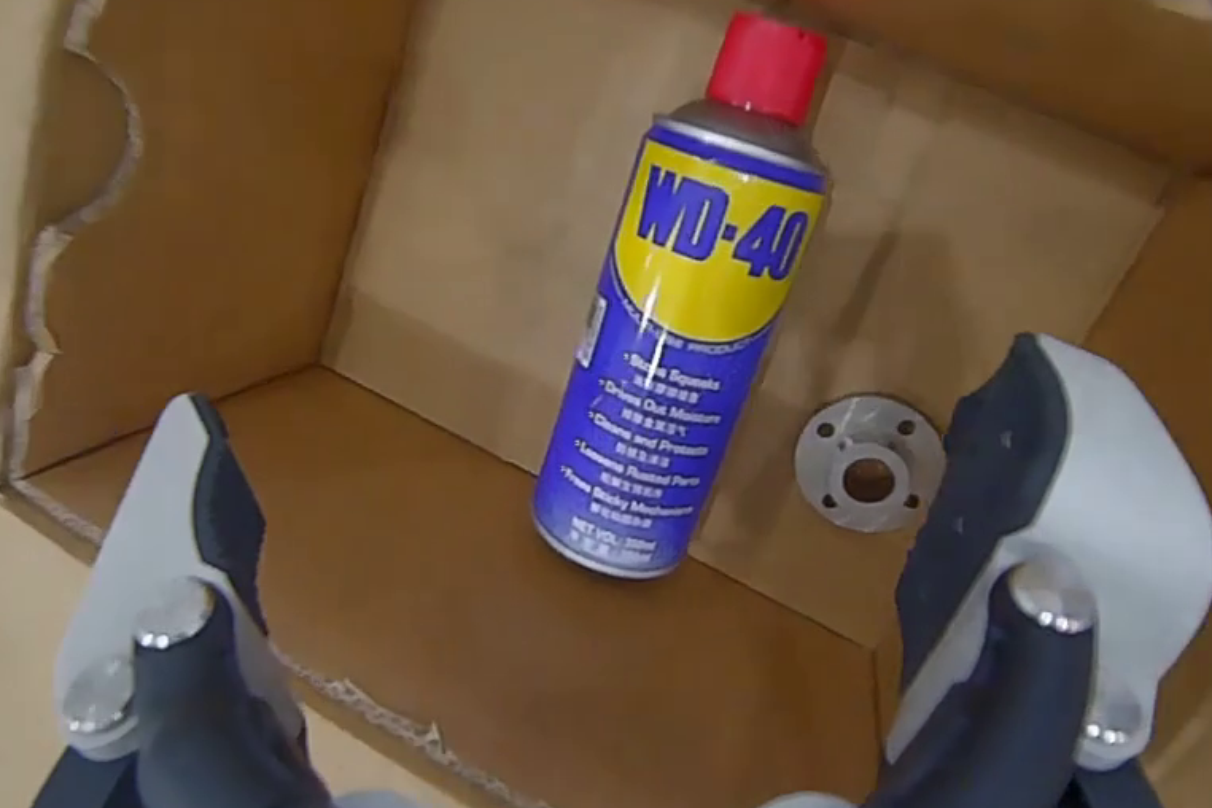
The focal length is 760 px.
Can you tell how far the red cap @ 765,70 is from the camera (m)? Relative to the camera, the red cap @ 765,70 sits at a depth of 0.239m.
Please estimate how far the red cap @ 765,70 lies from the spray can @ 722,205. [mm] The estimated distance from the spray can @ 722,205 to the red cap @ 765,70 is 47mm.
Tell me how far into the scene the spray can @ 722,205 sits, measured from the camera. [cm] The spray can @ 722,205 sits 23.3cm from the camera.
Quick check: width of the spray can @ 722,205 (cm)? The real width of the spray can @ 722,205 is roughly 6.1cm.
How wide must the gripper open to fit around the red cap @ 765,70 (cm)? A grasp on the red cap @ 765,70 requires a jaw opening of about 3.3cm.
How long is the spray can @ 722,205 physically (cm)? In real life, the spray can @ 722,205 is about 19.7cm long.
